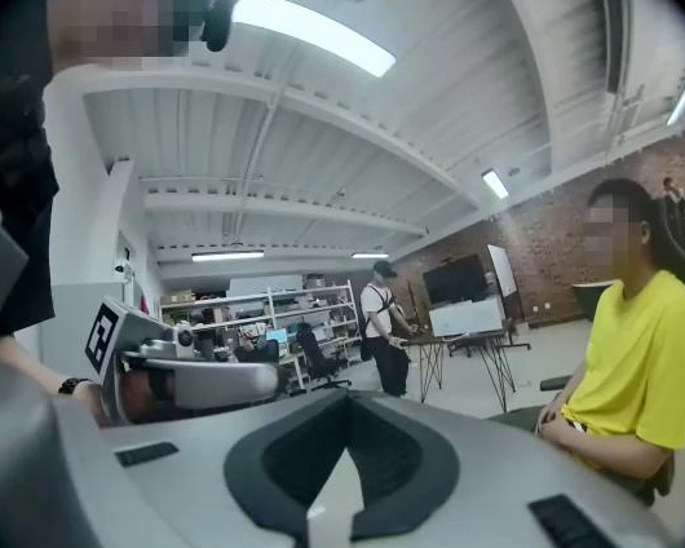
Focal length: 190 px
Prompt: Say the depth of the point at <419, 193>.
(A) 8.04 m
(B) 5.05 m
(C) 12.80 m
(D) 3.17 m
Response: D

Prompt: How far does the point at <260, 182> lie from the point of view of this shot?
(A) 2.19 m
(B) 1.19 m
Response: A

Prompt: quick check: the point at <250, 349> or the point at <421, 263> closer to cam?
(A) the point at <250, 349>
(B) the point at <421, 263>
Response: A

